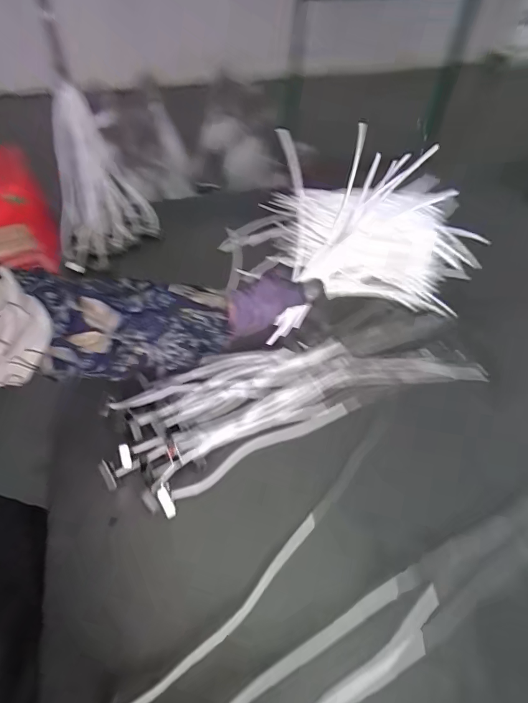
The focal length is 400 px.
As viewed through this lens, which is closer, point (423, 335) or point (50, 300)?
point (50, 300)

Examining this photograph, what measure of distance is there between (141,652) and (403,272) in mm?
654

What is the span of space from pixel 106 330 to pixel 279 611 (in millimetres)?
345

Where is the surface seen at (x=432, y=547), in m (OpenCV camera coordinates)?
(0.190, 0.221, 0.448)

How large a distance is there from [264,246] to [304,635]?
1.980 ft

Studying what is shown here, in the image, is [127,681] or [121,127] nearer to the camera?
[127,681]

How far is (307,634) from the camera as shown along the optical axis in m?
0.403

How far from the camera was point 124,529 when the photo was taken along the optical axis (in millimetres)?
462

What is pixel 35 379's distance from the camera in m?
0.532

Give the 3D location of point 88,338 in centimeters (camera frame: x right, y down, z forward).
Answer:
(-17.5, -1.3, 39.6)

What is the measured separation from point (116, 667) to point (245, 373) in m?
0.348

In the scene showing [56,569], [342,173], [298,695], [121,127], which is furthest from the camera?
[121,127]

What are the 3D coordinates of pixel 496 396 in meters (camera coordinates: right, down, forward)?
(0.332, 0.065, 0.568)

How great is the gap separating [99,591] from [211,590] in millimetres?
117

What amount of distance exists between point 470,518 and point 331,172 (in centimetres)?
108.6

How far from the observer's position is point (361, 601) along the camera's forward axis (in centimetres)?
41.9

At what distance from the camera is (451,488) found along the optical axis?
48.7cm

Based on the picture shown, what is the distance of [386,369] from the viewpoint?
1.934 feet

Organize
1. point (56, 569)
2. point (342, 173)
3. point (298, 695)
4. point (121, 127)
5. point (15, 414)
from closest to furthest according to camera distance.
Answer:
1. point (298, 695)
2. point (56, 569)
3. point (15, 414)
4. point (342, 173)
5. point (121, 127)

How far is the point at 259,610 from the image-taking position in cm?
42.1

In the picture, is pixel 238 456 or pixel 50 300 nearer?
pixel 50 300

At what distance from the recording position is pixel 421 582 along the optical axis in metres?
0.423

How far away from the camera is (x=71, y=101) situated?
593 mm
